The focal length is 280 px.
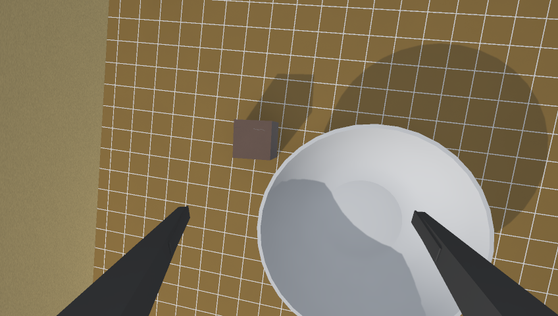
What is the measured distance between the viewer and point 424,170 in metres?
0.241

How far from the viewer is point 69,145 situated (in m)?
1.402

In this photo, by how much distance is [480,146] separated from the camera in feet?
0.841

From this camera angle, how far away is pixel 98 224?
13.00 inches

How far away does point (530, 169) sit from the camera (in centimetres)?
25.1

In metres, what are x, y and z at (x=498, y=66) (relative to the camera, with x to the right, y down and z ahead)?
(0.192, -0.080, 0.249)

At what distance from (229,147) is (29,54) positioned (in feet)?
5.517

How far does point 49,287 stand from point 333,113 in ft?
6.217

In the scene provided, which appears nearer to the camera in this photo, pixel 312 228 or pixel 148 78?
pixel 312 228

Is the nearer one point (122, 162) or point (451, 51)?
point (451, 51)

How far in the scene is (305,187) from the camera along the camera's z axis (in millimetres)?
271

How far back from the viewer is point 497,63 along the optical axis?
24.9 cm

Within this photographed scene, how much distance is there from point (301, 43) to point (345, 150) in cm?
11.3

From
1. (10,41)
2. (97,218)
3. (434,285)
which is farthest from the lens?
(10,41)

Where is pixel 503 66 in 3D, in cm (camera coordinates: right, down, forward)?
(19.6, -8.0, 24.8)

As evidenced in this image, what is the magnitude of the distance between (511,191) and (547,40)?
0.131 m

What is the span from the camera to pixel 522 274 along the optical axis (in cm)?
25.9

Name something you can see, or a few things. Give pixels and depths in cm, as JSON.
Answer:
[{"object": "bowl", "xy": [363, 224], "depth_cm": 27.6}, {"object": "cube", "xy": [255, 139], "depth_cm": 25.5}]
